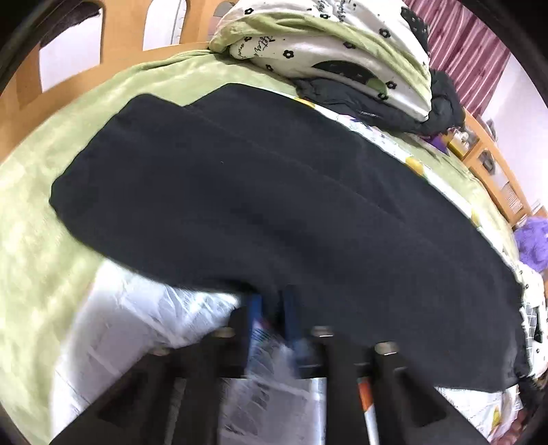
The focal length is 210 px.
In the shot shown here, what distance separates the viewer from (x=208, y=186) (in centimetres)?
13.7

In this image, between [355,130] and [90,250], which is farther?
[355,130]

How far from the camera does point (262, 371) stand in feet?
0.33

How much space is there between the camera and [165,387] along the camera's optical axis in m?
0.05

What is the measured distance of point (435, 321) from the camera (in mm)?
136

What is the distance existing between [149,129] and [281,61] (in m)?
0.44

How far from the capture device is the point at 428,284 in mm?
152

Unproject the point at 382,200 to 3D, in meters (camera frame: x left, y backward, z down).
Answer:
(-0.126, -0.211, -0.043)

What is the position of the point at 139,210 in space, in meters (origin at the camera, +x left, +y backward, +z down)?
(0.085, -0.116, -0.018)

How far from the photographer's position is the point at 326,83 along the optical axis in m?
0.37

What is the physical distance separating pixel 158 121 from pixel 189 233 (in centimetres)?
10.5

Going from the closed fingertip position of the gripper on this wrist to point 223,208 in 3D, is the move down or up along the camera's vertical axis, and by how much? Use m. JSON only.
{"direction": "up", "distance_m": 0.054}

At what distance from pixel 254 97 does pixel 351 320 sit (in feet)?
0.98

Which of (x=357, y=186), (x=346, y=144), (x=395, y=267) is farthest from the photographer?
(x=346, y=144)

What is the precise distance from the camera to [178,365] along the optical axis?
0.06m

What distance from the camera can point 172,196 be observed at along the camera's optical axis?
127mm

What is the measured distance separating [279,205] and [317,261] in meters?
0.05

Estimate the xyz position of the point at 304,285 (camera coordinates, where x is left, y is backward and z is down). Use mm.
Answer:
(-21, -128, 30)

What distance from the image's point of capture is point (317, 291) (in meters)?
0.13

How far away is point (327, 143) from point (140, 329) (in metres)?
0.26

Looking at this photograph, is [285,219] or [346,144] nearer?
[285,219]

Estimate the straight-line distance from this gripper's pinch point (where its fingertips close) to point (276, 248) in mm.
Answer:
29

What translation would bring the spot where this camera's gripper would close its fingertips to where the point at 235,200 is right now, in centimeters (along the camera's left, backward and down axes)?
(2.3, -0.9, -6.0)

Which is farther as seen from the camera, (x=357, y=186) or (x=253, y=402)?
(x=357, y=186)

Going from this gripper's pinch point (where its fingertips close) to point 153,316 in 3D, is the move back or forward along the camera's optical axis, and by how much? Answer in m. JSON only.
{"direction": "back", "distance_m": 0.032}

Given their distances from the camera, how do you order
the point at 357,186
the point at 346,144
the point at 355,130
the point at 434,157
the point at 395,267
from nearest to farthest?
the point at 395,267
the point at 357,186
the point at 346,144
the point at 355,130
the point at 434,157

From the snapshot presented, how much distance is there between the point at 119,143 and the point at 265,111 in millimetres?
190
